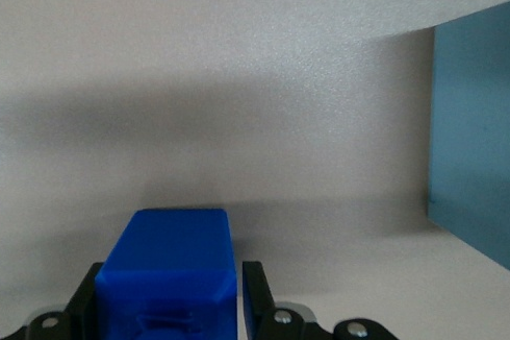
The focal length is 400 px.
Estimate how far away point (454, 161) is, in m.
0.166
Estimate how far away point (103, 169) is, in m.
0.197
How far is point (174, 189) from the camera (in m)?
0.197
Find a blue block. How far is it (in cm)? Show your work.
Location: (167, 283)
Opposite edges: (97, 296), (236, 296)
Apparent size = 236 − 97 = 139 px
Actual size ≈ 4.5 cm
Depth = focal length × actual size / apparent size = 400 × 4.5 / 139 = 12.9 cm
